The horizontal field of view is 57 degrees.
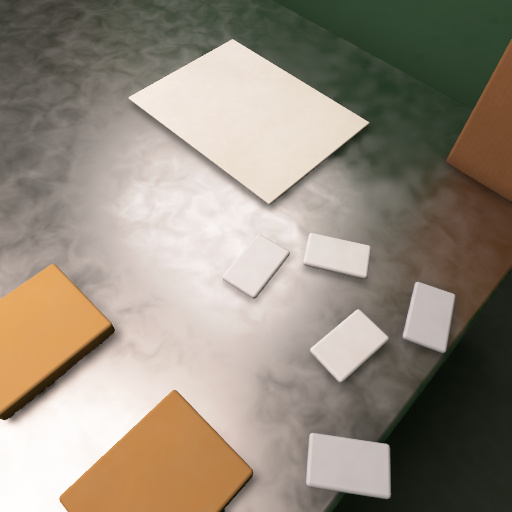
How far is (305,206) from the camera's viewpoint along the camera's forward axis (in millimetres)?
1016

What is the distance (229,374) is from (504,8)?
4.826 ft

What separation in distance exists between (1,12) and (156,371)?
3.976 ft

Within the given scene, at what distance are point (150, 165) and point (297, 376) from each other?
1.893 feet

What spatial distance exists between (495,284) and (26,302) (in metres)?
0.89

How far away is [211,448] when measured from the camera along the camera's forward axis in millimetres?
705

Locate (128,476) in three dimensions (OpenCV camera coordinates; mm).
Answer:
(-186, 321, 679)

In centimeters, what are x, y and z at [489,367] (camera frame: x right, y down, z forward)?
(83.0, 39.6, 165.9)

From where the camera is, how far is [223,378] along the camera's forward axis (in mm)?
800

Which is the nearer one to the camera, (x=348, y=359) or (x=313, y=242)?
(x=348, y=359)

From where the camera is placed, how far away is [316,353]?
82.0 centimetres

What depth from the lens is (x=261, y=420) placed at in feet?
2.51

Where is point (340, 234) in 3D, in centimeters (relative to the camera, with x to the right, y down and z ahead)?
(17.7, -4.5, 97.9)

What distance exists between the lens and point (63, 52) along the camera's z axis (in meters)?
1.27

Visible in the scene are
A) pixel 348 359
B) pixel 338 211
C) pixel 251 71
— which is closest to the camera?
pixel 348 359

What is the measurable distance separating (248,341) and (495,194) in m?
0.67

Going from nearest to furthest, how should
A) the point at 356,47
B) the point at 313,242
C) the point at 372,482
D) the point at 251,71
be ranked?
the point at 372,482 < the point at 313,242 < the point at 251,71 < the point at 356,47

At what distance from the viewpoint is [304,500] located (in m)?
0.70

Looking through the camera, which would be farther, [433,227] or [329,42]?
[329,42]

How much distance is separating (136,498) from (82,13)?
1.32 m

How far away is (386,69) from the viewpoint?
51.08 inches

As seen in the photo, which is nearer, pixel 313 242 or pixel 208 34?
pixel 313 242

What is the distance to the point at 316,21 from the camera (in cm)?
202.9
